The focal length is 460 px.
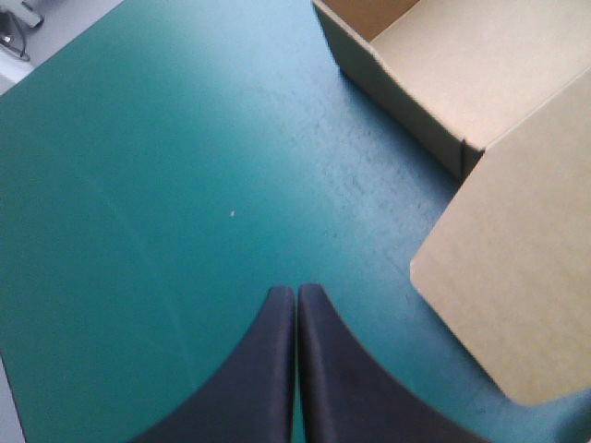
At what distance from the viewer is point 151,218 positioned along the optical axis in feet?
1.639

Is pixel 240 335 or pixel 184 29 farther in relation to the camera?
pixel 184 29

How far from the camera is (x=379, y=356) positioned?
0.387 metres

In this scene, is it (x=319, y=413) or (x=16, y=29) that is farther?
(x=16, y=29)

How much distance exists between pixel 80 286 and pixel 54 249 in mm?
62

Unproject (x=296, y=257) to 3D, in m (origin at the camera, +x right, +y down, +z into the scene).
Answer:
(0.005, 0.056, 0.435)

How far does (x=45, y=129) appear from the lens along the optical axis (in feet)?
1.929

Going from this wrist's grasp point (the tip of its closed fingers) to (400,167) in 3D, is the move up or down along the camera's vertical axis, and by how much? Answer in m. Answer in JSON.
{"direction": "up", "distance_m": 0.061}

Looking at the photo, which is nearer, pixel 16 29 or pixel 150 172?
pixel 150 172

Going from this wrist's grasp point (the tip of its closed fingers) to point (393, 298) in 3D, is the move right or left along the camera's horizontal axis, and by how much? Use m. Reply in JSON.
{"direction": "right", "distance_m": 0.087}

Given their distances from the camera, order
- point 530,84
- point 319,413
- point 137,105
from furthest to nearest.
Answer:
point 137,105 → point 530,84 → point 319,413

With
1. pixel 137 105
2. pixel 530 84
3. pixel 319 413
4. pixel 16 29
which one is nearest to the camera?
pixel 319 413

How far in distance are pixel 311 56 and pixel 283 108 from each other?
66 mm

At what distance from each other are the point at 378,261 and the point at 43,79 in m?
0.506

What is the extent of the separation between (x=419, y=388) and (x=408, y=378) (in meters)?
0.010

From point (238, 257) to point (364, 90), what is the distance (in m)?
0.210

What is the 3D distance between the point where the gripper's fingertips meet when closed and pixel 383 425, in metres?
0.060

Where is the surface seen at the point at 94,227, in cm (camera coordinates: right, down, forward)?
(-22.3, 3.3, 51.9)

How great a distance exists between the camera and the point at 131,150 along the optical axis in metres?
0.536

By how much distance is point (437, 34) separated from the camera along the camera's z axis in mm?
452

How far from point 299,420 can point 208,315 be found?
0.128m

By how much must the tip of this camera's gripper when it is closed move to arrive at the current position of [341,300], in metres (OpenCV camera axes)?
(0.043, 0.060, 0.290)

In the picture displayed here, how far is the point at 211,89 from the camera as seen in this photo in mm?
526

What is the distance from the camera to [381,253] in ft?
1.346

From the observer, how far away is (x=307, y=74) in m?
0.492

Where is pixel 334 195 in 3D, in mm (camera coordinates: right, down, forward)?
(42, -3, 441)

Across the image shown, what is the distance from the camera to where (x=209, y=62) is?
0.539 metres
